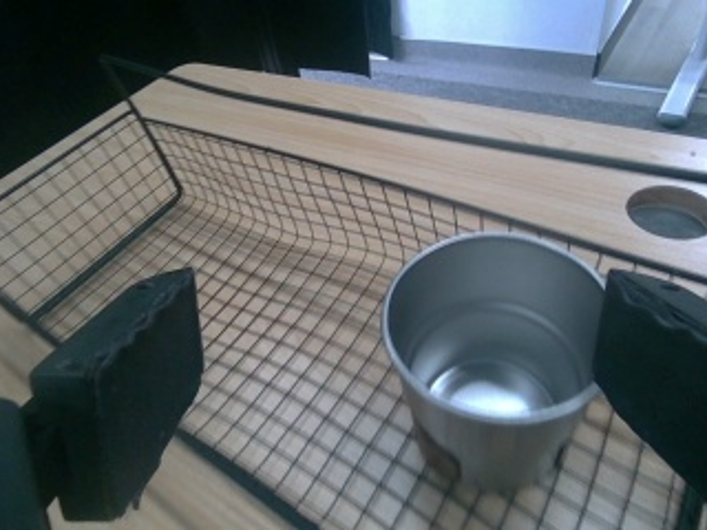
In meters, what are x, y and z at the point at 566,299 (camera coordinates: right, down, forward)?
(0.083, 0.013, 0.187)

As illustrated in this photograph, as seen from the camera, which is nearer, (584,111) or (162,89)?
(162,89)

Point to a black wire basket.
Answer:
[252, 232]

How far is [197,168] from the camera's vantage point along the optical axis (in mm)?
415

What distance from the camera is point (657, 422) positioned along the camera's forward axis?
0.07 meters

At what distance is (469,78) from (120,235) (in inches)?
66.79

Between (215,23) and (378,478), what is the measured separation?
1450 millimetres

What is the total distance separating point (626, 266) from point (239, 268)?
238 millimetres

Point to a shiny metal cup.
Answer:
(496, 332)

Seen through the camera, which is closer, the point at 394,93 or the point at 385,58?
the point at 394,93

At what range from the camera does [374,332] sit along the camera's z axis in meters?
0.27

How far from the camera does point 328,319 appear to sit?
28.1cm

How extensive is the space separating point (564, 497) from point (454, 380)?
0.220 feet

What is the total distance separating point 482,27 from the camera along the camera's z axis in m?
1.74

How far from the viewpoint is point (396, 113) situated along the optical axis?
43.1cm

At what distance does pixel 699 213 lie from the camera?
0.30 meters

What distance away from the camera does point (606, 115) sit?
149.8 cm

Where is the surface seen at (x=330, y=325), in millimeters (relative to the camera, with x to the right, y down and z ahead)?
(-13, 35, 277)

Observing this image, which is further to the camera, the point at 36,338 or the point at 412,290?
the point at 36,338
